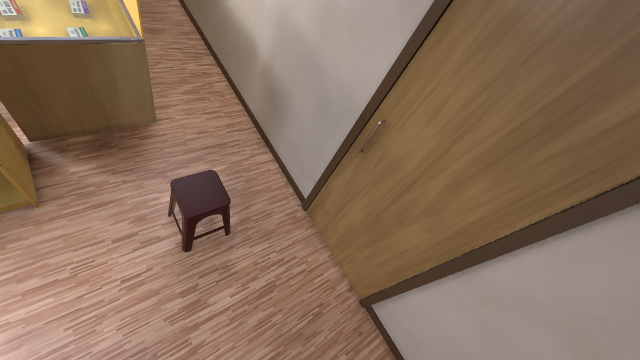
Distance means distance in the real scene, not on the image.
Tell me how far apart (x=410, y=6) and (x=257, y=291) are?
1.859 metres

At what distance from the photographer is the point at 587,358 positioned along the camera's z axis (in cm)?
104.5

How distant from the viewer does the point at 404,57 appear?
1.240m

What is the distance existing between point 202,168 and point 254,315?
1.200 metres

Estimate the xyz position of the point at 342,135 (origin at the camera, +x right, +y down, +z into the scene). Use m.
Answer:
(0.143, -0.282, 1.761)

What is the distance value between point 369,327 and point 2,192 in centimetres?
249.9

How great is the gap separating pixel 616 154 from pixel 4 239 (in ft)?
9.207

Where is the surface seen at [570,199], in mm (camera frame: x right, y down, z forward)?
(840, 65, 931)

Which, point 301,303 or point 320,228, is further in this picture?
point 320,228

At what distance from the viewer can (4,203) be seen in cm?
162.3

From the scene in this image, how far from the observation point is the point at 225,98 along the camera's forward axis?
9.089ft

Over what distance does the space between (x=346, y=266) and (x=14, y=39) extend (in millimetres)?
2366

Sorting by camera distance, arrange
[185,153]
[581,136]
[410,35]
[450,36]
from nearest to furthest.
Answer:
[581,136] < [450,36] < [410,35] < [185,153]

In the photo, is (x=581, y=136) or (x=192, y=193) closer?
(x=581, y=136)

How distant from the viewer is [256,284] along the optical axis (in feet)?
6.333

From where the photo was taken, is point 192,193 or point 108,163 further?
point 108,163

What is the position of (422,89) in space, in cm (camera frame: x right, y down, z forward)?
(45.4, -40.1, 123.0)

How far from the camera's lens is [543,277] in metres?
1.083

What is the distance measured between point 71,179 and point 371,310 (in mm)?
2282

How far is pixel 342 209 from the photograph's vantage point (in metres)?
1.961

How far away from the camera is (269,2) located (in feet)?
6.418

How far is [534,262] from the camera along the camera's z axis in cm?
109.2

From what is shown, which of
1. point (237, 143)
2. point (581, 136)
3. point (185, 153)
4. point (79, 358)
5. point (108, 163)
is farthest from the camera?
point (237, 143)
